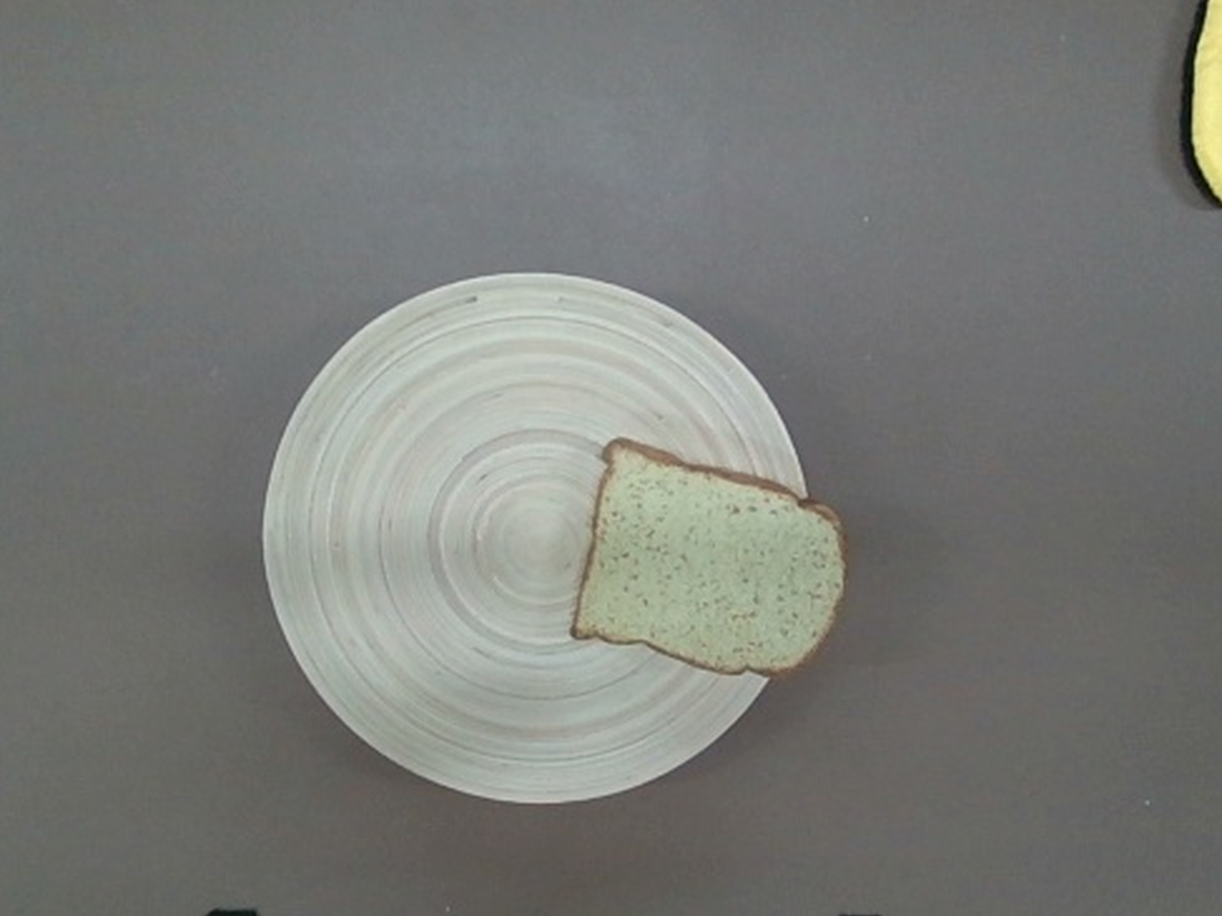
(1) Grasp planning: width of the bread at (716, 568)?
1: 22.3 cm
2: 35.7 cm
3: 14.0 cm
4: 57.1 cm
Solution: 3
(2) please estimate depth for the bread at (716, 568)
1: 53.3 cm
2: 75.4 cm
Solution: 1
